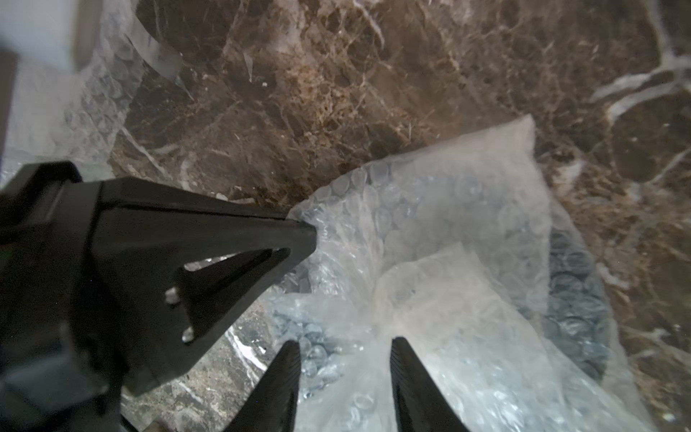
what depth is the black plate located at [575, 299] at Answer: Approx. 4.3 inches
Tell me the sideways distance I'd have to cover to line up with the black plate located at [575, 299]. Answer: Right by 4.1 inches
